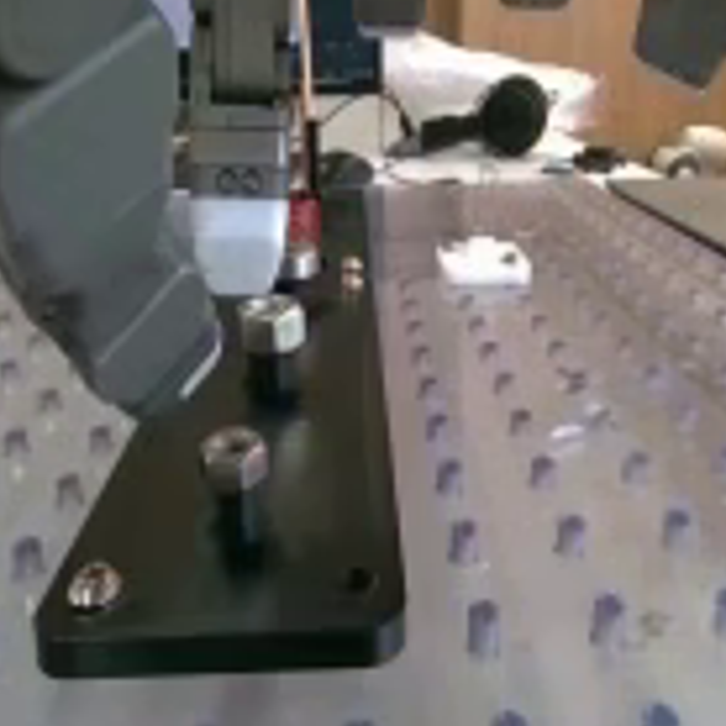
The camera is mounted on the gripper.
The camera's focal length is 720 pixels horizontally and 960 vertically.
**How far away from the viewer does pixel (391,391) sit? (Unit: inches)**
9.2 inches

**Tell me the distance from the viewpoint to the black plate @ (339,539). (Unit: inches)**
6.1 inches

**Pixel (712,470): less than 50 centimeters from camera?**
yes

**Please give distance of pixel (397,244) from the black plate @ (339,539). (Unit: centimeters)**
25.2 centimeters

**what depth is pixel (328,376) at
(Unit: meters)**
0.226 meters

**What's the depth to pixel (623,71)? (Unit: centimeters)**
272.9 centimeters

